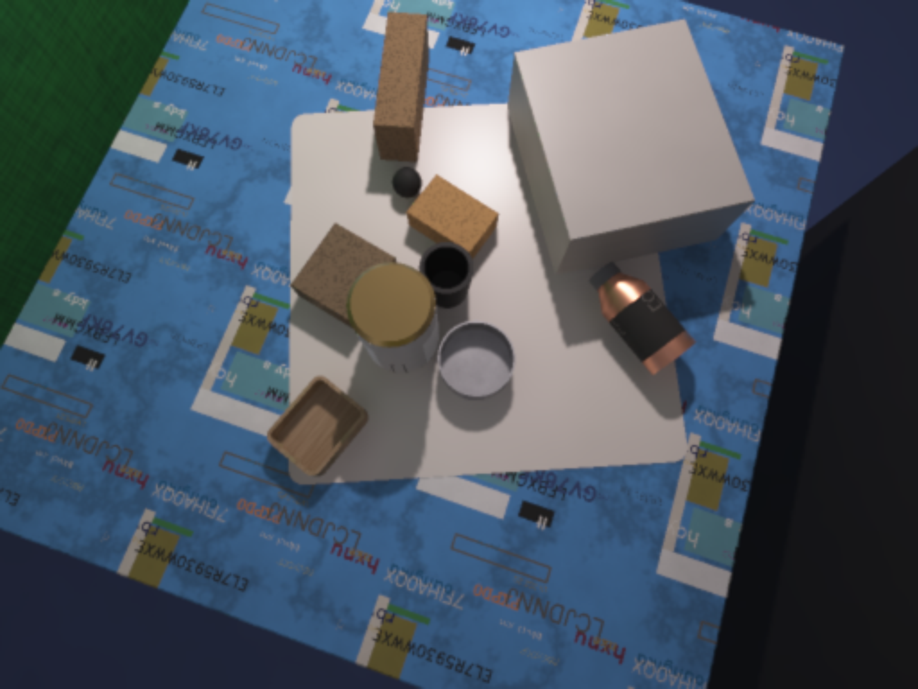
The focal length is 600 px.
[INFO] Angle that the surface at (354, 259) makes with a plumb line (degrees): 90 deg
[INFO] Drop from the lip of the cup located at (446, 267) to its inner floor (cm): 5.3 cm
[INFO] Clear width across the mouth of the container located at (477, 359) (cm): 6.9 cm
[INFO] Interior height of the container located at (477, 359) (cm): 2.2 cm
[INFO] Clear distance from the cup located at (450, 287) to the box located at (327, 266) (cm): 3.0 cm
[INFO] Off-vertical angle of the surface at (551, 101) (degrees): 90 deg
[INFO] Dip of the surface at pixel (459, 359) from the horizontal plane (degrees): 0 deg
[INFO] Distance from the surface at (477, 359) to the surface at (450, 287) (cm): 7.9 cm
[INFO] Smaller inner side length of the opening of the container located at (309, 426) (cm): 5.4 cm
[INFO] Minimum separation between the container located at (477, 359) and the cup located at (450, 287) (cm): 2.4 cm
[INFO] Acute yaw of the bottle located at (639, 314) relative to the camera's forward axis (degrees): 37 deg
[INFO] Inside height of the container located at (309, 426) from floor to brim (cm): 2.1 cm
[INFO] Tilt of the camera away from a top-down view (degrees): 14 deg
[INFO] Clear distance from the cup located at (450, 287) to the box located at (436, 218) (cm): 1.0 cm
